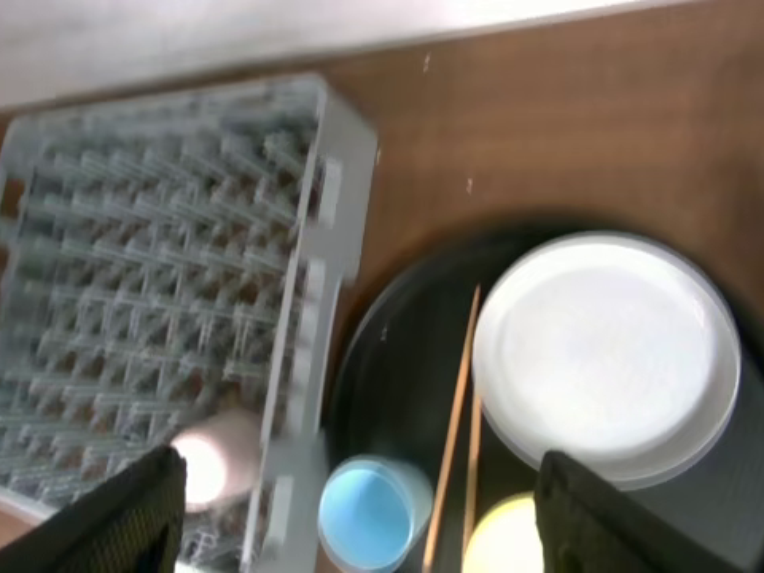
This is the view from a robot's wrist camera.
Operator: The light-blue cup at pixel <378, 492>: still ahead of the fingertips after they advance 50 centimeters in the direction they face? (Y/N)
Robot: N.
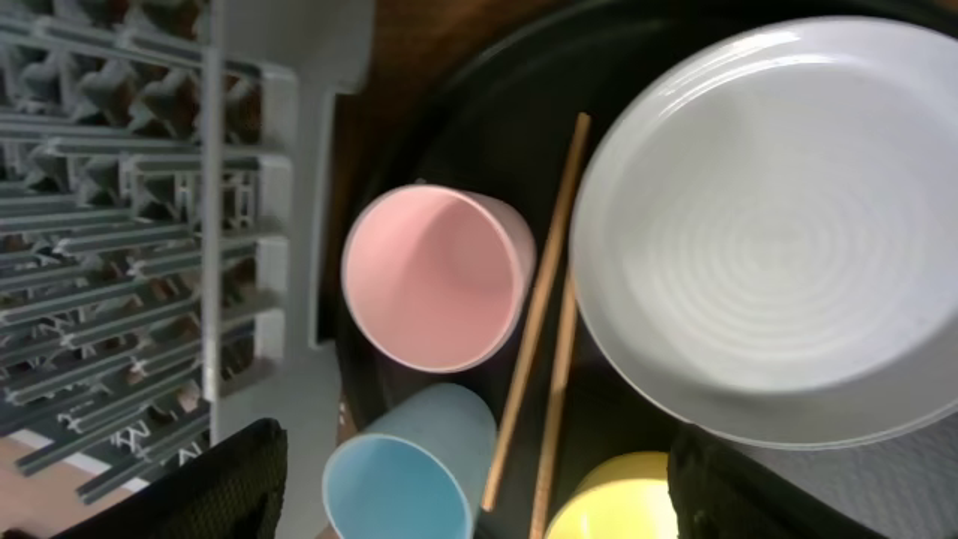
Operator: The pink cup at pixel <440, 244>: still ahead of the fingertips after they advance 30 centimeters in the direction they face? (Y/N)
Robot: N.
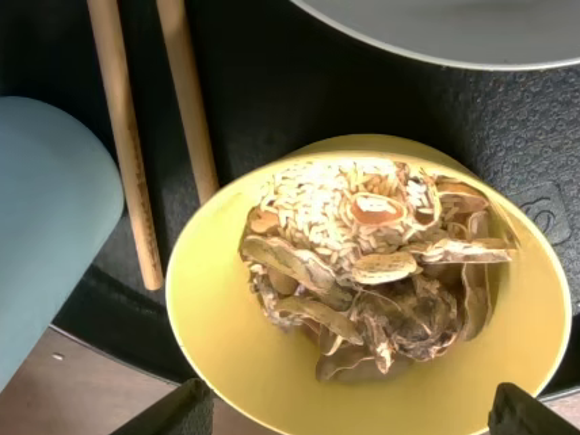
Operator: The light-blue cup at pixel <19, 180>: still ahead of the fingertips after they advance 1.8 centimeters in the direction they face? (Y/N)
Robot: Y.
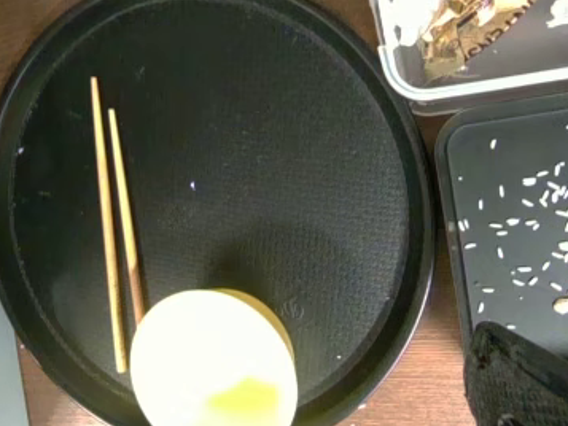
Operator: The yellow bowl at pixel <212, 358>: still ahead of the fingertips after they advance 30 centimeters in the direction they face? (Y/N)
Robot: N.
